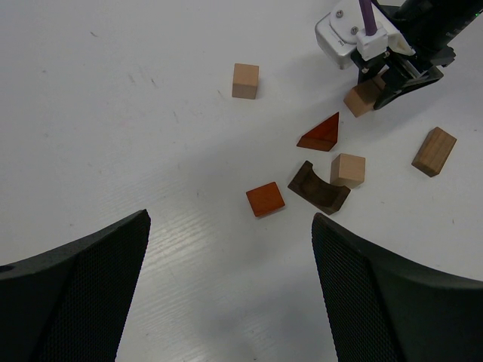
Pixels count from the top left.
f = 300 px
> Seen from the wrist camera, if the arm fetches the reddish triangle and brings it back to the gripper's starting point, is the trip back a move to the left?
Yes
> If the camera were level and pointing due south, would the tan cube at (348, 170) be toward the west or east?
West
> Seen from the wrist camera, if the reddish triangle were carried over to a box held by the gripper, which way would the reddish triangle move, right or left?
Left
